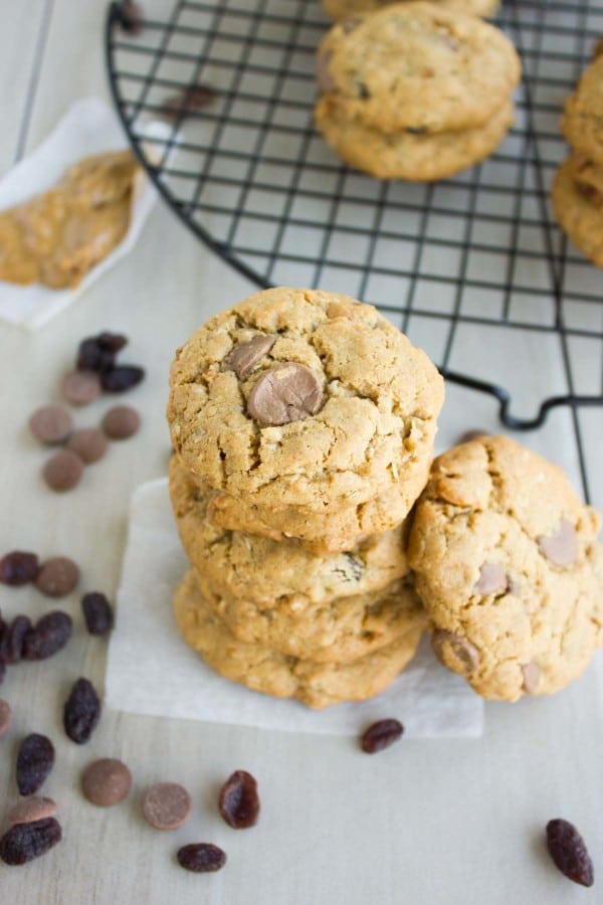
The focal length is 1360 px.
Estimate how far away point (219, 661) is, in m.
0.399
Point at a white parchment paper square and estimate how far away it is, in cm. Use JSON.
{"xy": [217, 699], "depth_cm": 40.6}
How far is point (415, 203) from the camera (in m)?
0.516
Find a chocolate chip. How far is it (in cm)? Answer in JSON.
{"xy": [284, 395], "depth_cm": 33.6}
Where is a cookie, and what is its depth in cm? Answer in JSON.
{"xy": [305, 404], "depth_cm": 33.6}
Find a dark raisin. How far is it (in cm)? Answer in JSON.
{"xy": [569, 852], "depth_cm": 37.7}
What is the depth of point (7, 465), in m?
0.464
